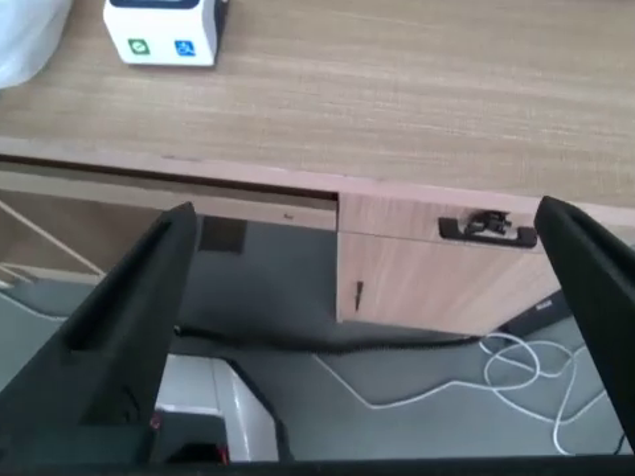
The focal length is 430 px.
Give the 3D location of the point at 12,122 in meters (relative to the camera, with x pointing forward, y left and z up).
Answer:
(0.417, 0.290, 0.111)

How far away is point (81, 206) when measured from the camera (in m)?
0.821

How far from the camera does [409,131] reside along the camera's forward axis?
405 millimetres

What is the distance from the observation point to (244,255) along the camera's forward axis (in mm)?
1128

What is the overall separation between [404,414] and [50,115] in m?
0.926

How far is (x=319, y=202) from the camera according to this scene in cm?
48.4

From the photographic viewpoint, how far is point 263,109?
417 millimetres

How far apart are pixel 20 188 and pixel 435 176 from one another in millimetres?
520

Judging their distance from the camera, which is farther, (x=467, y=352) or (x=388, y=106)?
(x=467, y=352)

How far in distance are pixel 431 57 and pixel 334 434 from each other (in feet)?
2.802

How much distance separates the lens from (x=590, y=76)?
1.421 ft

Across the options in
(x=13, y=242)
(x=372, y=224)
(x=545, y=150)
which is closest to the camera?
(x=545, y=150)

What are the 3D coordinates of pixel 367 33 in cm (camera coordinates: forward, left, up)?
(45.7, -5.4, 21.8)

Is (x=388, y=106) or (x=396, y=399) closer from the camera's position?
(x=388, y=106)

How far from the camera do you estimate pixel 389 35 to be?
1.496ft

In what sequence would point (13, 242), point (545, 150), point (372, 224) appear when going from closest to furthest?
point (545, 150) < point (372, 224) < point (13, 242)

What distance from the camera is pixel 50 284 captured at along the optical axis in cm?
113.6

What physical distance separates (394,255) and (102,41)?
42.3 centimetres

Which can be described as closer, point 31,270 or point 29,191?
point 29,191

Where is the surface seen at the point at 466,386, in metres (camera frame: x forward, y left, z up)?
(1.039, -0.365, -0.364)

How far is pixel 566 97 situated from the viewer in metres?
0.422

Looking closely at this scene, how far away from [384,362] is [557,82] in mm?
791

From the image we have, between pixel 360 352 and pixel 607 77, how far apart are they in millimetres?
795
